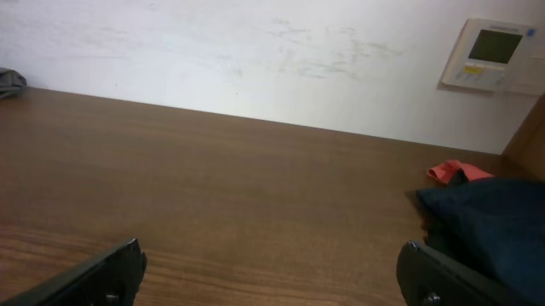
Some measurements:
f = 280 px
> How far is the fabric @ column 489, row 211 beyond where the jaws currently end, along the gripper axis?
Close to 0.225 m.
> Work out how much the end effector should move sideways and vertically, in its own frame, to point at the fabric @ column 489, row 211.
It's 0.286 m right and 0.148 m down.
